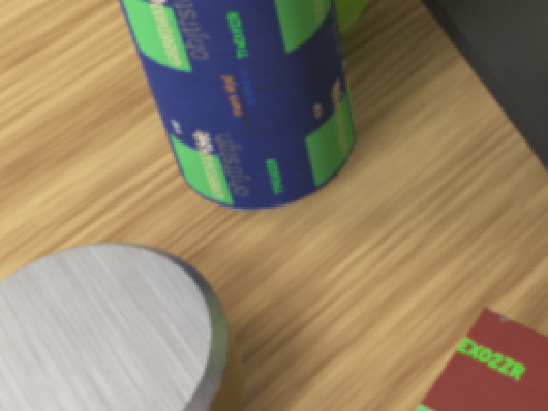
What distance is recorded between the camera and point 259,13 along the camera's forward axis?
1.072ft

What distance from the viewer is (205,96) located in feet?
1.154

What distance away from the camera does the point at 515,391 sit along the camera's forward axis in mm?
306

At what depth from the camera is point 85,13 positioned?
48.4 cm

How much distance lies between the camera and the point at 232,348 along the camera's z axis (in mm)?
338
